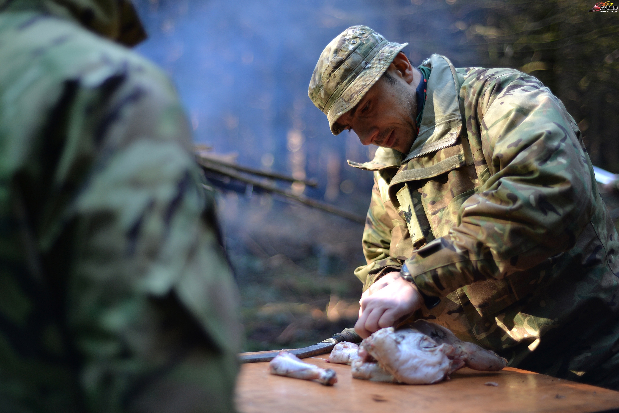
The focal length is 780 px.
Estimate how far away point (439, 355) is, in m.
1.31
